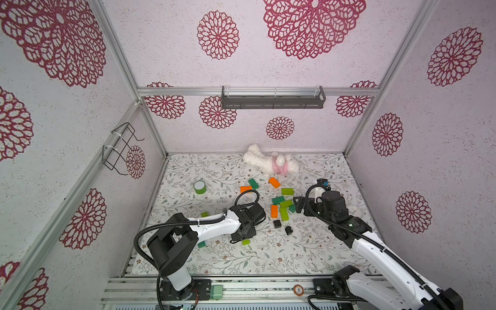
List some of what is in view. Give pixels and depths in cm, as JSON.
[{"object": "white pink plush toy", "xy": [274, 163], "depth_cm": 104.7}]
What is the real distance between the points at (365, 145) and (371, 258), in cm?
78.8
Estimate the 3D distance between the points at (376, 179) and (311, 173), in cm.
33.1
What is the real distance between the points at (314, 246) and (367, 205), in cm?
42.6
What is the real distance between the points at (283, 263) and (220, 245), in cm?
28.4
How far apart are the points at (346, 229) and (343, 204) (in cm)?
7.6
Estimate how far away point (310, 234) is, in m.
0.902
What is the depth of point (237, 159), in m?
1.207
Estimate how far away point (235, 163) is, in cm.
118.8
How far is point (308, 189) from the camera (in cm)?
66.7
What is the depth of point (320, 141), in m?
1.227
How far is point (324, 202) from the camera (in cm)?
61.5
